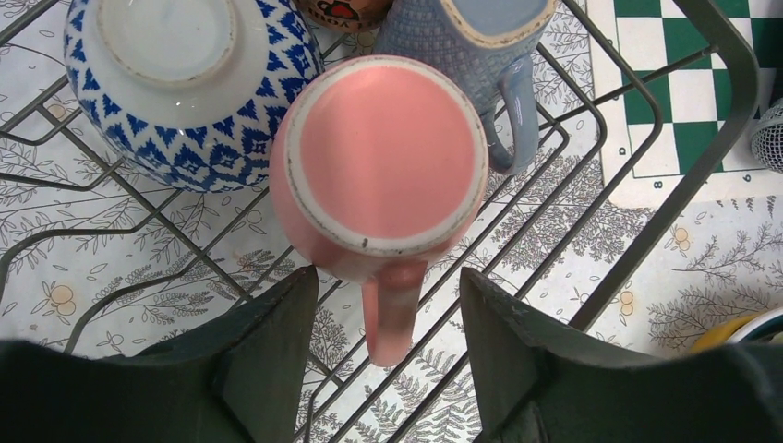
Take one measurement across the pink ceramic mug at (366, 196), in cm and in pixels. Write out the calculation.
Real size ~ 5.7 cm
Endpoints: (273, 150), (456, 242)
Size in pixels = sqrt((456 - 273)**2 + (242 - 150)**2) = 205 px
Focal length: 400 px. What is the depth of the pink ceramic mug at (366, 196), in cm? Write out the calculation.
Depth = focal length * real size / size in pixels = 400 * 5.7 / 205 = 11.1 cm
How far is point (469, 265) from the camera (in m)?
0.25
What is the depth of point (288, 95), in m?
0.17
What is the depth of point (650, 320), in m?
0.27
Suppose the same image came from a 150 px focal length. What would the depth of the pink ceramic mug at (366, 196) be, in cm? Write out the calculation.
Depth = focal length * real size / size in pixels = 150 * 5.7 / 205 = 4.2 cm
